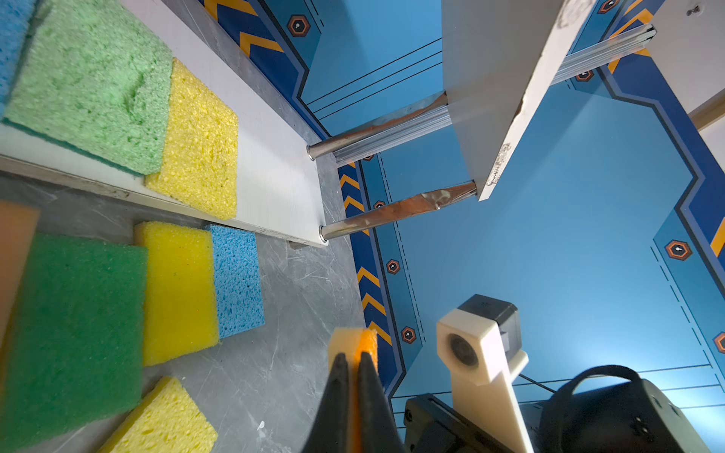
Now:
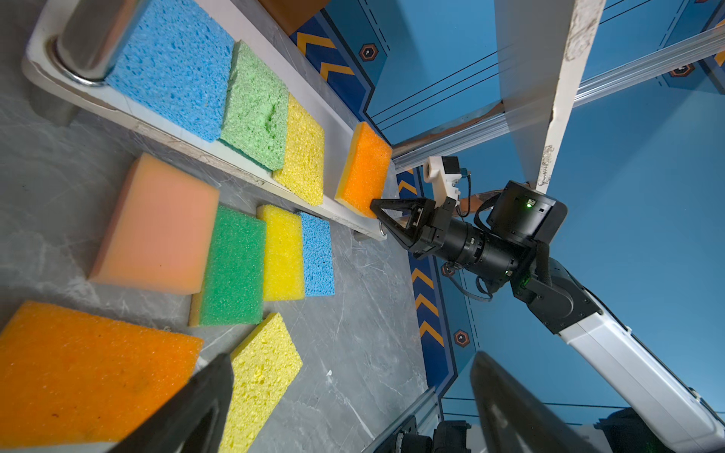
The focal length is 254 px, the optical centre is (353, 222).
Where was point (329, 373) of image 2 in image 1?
[260, 425]
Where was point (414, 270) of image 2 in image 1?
[359, 269]
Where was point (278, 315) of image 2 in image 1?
[173, 381]
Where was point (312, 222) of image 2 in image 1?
[229, 236]
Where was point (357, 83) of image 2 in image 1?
[287, 63]
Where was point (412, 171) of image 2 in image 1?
[354, 164]
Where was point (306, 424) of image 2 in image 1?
out of view
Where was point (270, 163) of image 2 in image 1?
[134, 163]
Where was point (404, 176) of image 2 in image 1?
[345, 170]
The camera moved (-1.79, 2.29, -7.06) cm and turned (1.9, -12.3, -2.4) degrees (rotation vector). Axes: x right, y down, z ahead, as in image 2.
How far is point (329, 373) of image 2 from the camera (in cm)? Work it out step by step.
Match in image 1: (260, 425)
Lens distortion: small, but non-square pixels can throw off triangulation
Estimated depth ≈ 39.2 cm
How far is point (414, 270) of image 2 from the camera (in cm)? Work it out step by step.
Match in image 1: (359, 269)
Lens distortion: small
Corrected for the turn = (359, 269) rotated by (-1.9, 12.3, 2.4) degrees = (413, 281)
Shift in y = 281 - 270 = 11 px
Pixels from centre = 281 - 222 = 59 px
Depth = (focal length * move down - pixels from centre * move ahead) / shift = (254 * 2.29 - 59 * (-7.06)) / 11 = (581.66 - (-416.54)) / 11 = 998.2 / 11 = 90.7 cm
